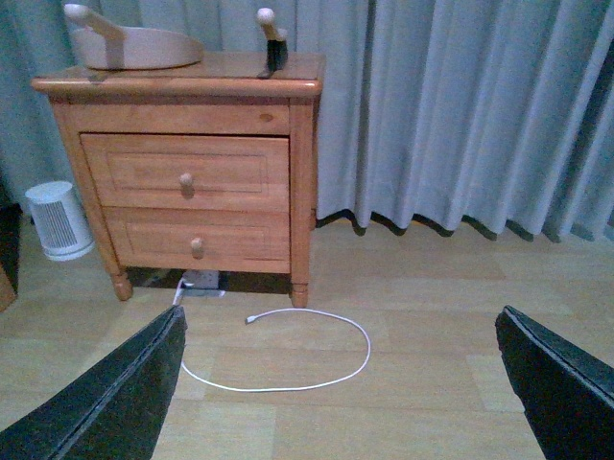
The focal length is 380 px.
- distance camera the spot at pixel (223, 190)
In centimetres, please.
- I'd say 72.7 centimetres.
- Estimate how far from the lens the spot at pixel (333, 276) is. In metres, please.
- It's about 1.031 metres away.
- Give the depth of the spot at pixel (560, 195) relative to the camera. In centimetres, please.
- Estimated at 100.0 centimetres.
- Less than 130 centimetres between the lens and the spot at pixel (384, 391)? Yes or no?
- yes
